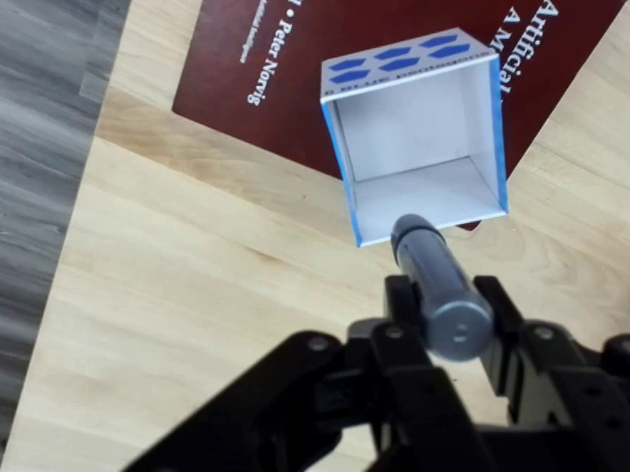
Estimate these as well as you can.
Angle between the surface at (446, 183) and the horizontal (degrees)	89 degrees
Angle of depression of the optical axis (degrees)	62 degrees
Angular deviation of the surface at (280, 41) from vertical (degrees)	89 degrees
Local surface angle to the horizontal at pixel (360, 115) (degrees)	4 degrees
